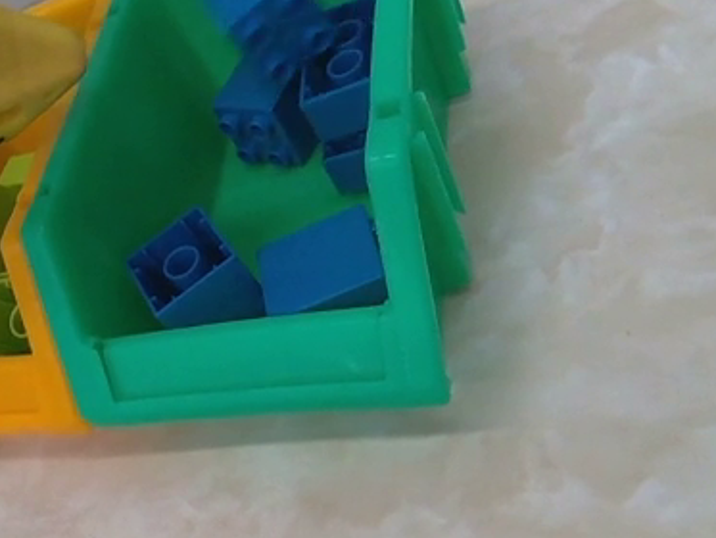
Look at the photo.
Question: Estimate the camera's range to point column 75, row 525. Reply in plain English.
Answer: 254 millimetres or so.

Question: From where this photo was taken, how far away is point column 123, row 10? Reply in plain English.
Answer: It's about 282 millimetres away.

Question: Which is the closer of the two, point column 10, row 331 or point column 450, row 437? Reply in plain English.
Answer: Point column 450, row 437 is nearer.

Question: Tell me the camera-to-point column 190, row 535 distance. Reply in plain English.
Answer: Roughly 235 millimetres.

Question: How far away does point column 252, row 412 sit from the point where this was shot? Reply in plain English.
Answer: Its depth is about 219 millimetres.

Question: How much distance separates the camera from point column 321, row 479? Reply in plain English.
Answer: 230 millimetres.

